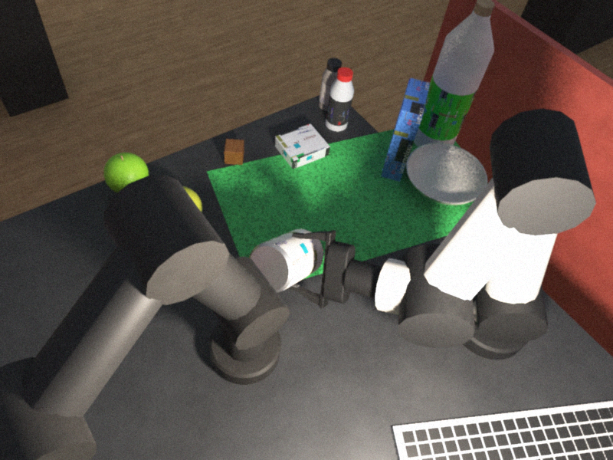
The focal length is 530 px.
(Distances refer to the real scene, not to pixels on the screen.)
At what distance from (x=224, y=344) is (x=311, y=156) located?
0.431 meters

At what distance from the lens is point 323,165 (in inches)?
41.32

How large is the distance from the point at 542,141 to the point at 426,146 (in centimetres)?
51.2

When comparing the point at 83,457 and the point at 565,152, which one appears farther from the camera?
the point at 565,152

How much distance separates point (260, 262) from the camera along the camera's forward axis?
751 mm

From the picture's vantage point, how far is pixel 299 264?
2.464 ft

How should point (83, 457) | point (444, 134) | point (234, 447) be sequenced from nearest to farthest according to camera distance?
1. point (83, 457)
2. point (234, 447)
3. point (444, 134)

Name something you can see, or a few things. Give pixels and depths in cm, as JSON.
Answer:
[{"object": "bottle", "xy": [340, 100], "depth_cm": 104.6}, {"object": "bowl", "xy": [446, 173], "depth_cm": 106.0}, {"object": "block", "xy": [234, 152], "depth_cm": 100.2}, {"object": "box", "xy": [405, 129], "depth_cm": 93.6}]

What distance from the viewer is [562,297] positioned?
1.338 m

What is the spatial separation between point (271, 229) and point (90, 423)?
0.418 meters

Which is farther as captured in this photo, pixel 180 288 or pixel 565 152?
pixel 565 152

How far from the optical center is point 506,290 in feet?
2.366

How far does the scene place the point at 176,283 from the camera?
1.513 feet

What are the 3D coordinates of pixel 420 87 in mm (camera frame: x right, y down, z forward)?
(205, -258, 950)

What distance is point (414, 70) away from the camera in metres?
2.787

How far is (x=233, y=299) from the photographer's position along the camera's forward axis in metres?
0.581

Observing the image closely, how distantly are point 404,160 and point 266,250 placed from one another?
384 mm

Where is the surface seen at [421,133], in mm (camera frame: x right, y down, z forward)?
(235, -198, 1075)
